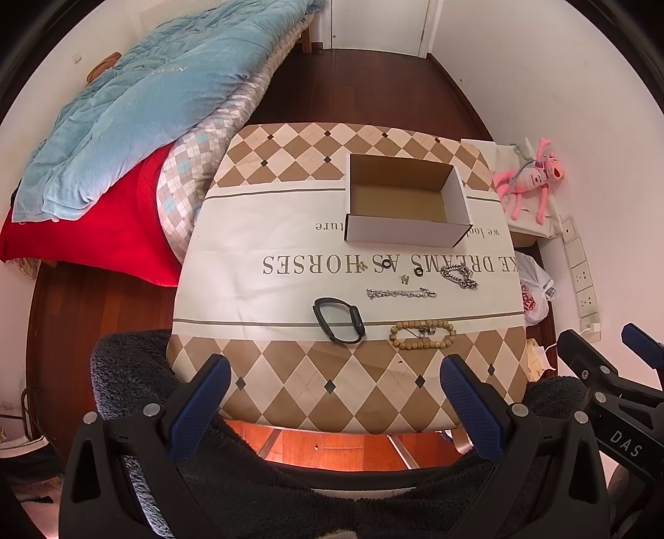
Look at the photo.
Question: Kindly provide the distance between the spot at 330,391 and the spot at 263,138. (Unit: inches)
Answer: 19.6

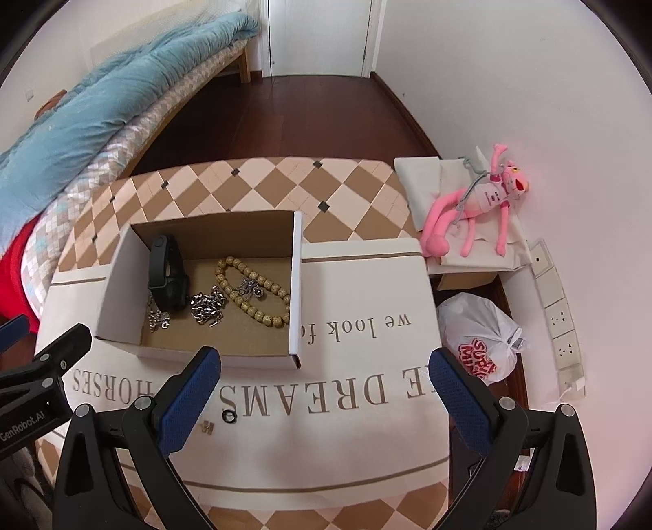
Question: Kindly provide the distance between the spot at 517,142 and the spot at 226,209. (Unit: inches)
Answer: 31.6

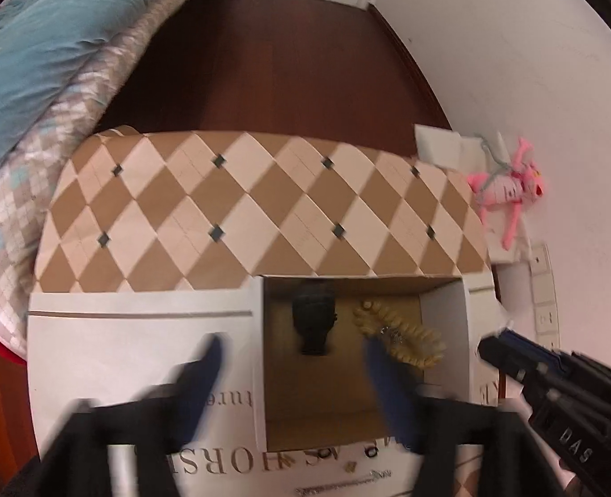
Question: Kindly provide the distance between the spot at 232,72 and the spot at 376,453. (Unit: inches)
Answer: 48.9

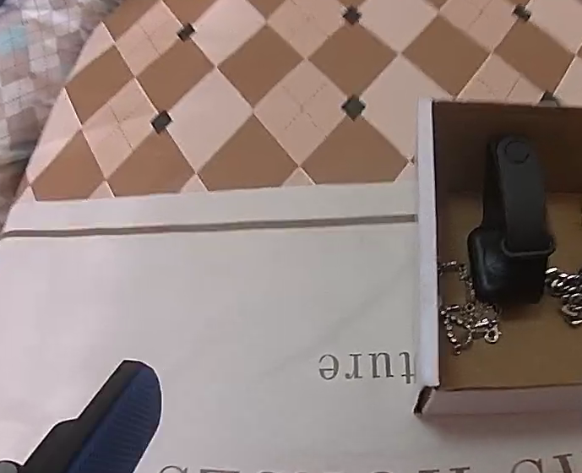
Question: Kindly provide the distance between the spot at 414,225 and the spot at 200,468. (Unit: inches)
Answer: 6.3

